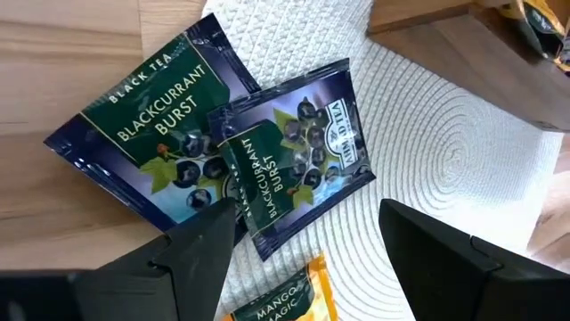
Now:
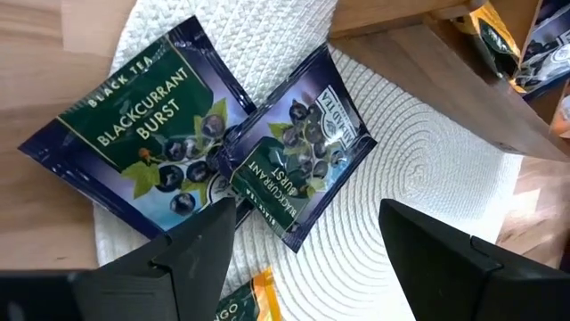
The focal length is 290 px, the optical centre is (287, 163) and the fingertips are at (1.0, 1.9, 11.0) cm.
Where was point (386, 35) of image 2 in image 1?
[428, 26]
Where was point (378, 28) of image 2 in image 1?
[421, 19]
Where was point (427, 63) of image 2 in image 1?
[466, 49]
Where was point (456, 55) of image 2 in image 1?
[499, 40]
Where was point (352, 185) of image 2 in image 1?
[392, 172]
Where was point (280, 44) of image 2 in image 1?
[324, 42]
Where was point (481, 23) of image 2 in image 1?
[526, 7]
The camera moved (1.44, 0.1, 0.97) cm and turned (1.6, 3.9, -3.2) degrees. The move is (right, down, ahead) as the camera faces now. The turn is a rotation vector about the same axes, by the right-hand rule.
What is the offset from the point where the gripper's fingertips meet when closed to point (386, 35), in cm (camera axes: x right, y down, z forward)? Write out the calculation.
Same point in image 1: (428, 26)
Lens distortion: small
Corrected for the turn = (428, 26) rotated by (-1.6, -3.9, 3.2) degrees = (410, 47)
Shift in x = 410 - 386 = 24 px
Pixels from centre = 410 - 287 = 123 px
Depth = (focal length * move right - pixels from centre * move ahead) / shift = (290 * 1.44 - 123 * 0.97) / 24 = (417.6 - 119.31) / 24 = 298.29 / 24 = 12.4 cm
Right of the camera = (x - centre x) * depth / focal length = (386 - 287) * 12.4 / 290 = 4.2 cm
Down from the camera = (y - centre y) * depth / focal length = (35 - 163) * 12.4 / 290 = -5.5 cm
From the fingertips = (right, down, depth) - fingertips = (4.2, -5.5, 12.4) - (1.0, 1.9, 11.0) = (3.2, -7.4, 1.4) cm
Is that point where the fingertips would close? no
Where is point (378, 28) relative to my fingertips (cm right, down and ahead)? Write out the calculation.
Same point in image 1: (421, 19)
Lens distortion: small
Corrected for the turn = (421, 19) rotated by (-1.6, -3.9, 3.2) degrees = (403, 40)
Shift in x = 403 - 378 = 25 px
Pixels from centre = 403 - 287 = 116 px
Depth = (focal length * move right - pixels from centre * move ahead) / shift = (290 * 1.44 - 116 * 0.97) / 25 = (417.6 - 112.52) / 25 = 305.08 / 25 = 12.2 cm
Right of the camera = (x - centre x) * depth / focal length = (378 - 287) * 12.2 / 290 = 3.8 cm
Down from the camera = (y - centre y) * depth / focal length = (28 - 163) * 12.2 / 290 = -5.7 cm
From the fingertips = (right, down, depth) - fingertips = (3.8, -5.7, 12.2) - (1.0, 1.9, 11.0) = (2.8, -7.6, 1.2) cm
Is that point where the fingertips would close? no
